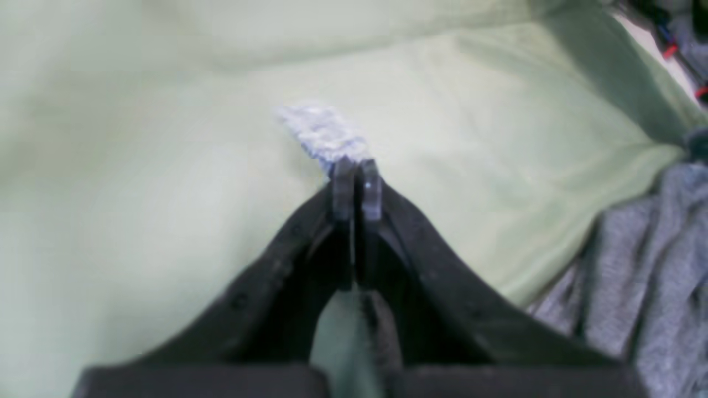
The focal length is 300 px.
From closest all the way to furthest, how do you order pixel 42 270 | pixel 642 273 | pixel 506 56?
1. pixel 42 270
2. pixel 642 273
3. pixel 506 56

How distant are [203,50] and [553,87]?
0.303 meters

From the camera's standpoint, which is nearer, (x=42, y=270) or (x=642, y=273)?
(x=42, y=270)

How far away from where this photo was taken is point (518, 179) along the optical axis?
225 millimetres

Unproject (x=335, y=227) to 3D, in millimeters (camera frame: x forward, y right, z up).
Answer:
(89, -7, -7)

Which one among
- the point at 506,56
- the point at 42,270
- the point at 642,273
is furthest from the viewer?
the point at 506,56

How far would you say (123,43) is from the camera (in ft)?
0.663

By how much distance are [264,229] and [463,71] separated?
0.702ft

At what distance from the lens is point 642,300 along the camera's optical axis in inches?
7.78

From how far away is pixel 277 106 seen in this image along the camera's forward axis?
20.9 cm

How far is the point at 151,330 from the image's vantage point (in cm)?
14.6

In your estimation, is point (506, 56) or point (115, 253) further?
point (506, 56)

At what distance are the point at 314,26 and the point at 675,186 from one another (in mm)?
326

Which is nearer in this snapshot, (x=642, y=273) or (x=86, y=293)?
(x=86, y=293)

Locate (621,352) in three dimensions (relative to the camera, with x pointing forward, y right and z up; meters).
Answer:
(0.179, 0.159, -0.092)

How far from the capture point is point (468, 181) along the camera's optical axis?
21.5 centimetres

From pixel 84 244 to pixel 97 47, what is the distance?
136 millimetres

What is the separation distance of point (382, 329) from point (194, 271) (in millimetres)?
105

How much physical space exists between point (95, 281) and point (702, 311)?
1.233 feet

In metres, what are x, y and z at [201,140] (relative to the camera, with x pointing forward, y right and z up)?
(0.188, -0.100, 0.039)

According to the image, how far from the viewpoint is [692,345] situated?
0.625ft

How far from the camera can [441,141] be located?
22.5 cm

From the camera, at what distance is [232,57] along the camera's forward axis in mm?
216
